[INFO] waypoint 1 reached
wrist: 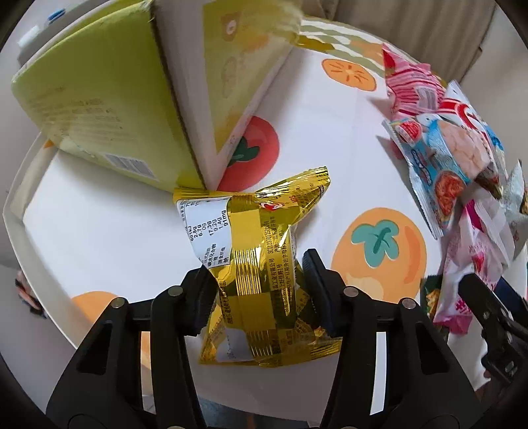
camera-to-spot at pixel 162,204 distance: 13.9 centimetres
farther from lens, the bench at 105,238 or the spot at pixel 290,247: the bench at 105,238
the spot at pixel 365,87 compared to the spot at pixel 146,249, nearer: the spot at pixel 146,249
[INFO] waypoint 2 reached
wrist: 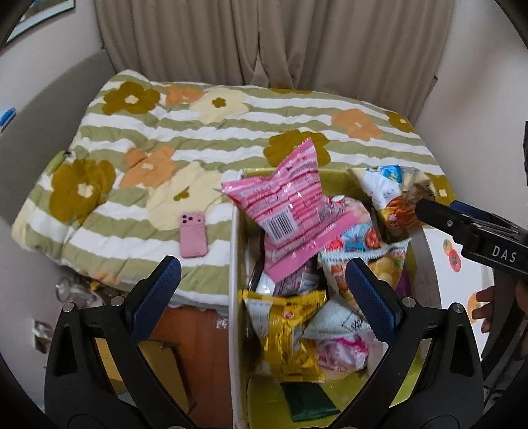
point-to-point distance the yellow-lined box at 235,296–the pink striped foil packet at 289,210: 9.9 centimetres
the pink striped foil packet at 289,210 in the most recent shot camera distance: 20.3 centimetres
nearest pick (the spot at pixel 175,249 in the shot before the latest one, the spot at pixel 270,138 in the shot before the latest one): the spot at pixel 175,249 in the shot before the latest one
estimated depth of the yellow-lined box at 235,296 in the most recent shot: 17.1 centimetres
